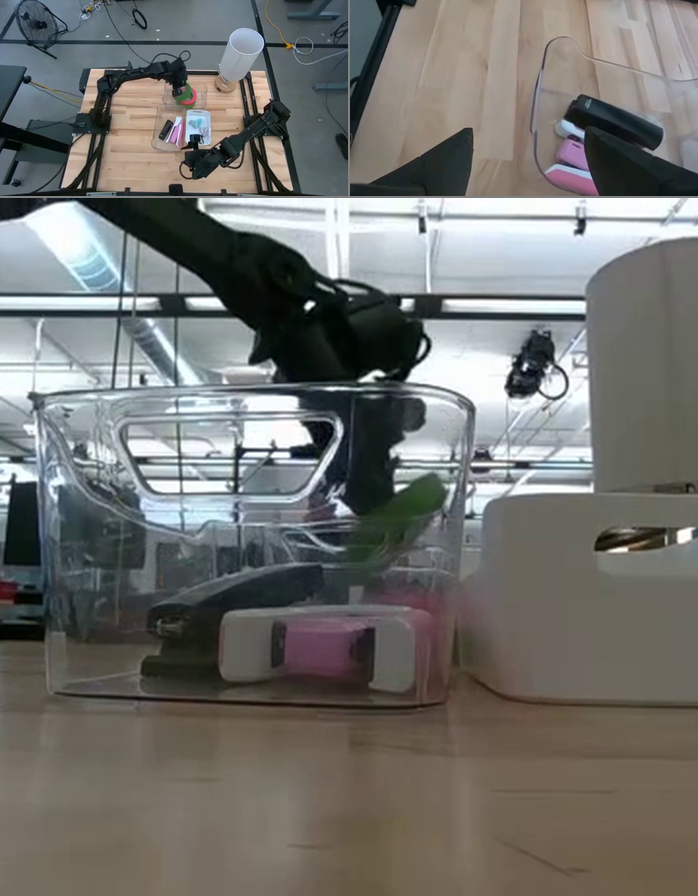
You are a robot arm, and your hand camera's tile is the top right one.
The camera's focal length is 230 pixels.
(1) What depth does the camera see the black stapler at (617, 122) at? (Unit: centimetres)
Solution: Estimated at 30.5cm.
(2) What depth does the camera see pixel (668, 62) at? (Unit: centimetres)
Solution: Estimated at 46.3cm.
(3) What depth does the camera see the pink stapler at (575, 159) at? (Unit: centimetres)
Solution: Estimated at 28.8cm.
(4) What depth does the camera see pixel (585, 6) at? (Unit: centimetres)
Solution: Estimated at 47.5cm.
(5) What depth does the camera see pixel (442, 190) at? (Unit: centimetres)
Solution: Estimated at 6.7cm.
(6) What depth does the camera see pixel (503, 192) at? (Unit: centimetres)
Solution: Estimated at 28.0cm.
